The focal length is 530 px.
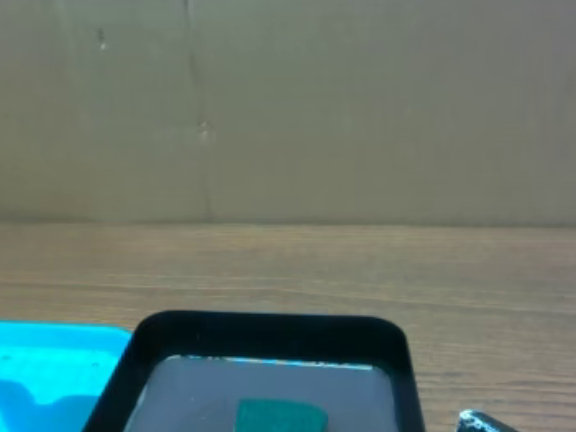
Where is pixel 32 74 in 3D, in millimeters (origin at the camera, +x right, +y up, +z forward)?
(-302, 169, 596)

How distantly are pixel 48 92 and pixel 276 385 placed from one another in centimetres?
44.8

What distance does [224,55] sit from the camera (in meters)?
0.569

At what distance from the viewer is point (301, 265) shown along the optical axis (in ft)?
1.804

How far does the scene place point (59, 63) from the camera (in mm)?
586

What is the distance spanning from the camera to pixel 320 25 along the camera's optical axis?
0.549 meters

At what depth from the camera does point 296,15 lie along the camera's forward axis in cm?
54.7

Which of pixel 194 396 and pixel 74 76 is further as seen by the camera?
pixel 74 76

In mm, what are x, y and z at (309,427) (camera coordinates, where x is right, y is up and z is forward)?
(12, -123, 309)

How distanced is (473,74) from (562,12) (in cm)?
8.3

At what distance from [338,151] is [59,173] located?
349 millimetres

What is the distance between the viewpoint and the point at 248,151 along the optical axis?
0.615 metres

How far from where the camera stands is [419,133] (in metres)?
0.589

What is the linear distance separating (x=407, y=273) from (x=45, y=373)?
1.109ft

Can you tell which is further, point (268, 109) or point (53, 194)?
point (53, 194)

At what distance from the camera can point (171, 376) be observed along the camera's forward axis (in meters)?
0.379

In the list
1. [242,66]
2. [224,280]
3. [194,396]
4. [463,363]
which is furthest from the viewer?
[242,66]

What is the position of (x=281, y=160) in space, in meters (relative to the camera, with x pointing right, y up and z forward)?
(-0.010, 0.063, 0.616)

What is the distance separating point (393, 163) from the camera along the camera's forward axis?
1.989 feet

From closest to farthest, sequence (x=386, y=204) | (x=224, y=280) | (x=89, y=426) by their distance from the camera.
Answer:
1. (x=89, y=426)
2. (x=224, y=280)
3. (x=386, y=204)

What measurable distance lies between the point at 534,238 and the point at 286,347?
0.324m

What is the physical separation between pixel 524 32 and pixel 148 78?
0.370 metres

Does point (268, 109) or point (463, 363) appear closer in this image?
point (463, 363)
